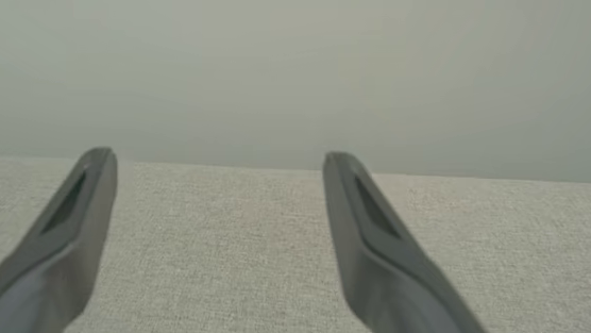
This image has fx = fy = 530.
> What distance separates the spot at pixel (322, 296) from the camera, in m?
0.323m
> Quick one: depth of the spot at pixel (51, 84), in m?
0.676m
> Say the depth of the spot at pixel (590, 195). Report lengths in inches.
18.2in
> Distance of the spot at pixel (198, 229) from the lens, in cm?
37.5cm
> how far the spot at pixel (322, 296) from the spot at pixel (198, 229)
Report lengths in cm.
10.3cm
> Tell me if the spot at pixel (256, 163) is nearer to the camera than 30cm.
nope
